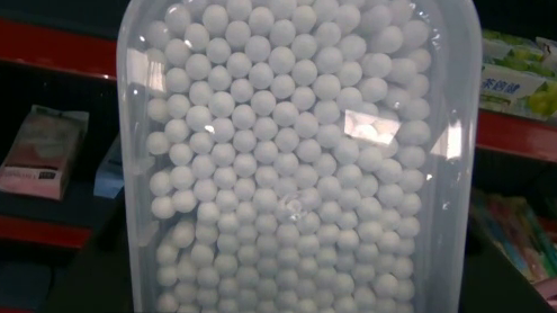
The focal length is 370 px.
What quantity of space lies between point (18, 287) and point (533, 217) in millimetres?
1260

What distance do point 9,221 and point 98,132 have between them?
0.252m

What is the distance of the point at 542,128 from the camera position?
0.444 m

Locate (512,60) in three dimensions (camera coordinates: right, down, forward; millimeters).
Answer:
(253, -105, 421)

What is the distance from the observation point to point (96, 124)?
79.1cm

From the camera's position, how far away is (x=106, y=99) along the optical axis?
77.6 centimetres

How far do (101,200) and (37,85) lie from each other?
293 mm

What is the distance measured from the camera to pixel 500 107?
1.426 feet

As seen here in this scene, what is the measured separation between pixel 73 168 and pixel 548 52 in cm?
80.1

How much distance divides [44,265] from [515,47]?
1.084 meters

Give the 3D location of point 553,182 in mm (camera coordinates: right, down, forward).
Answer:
(664, 64, 953)

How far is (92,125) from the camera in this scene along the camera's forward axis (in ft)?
2.584

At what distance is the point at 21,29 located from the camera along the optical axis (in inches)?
13.35

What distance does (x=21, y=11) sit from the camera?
33.9cm

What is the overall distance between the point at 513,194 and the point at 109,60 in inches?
38.59

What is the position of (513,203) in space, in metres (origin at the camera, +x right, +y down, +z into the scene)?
(0.550, 0.110, 0.914)

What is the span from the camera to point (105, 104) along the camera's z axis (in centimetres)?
78.1

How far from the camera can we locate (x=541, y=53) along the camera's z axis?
1.440 ft
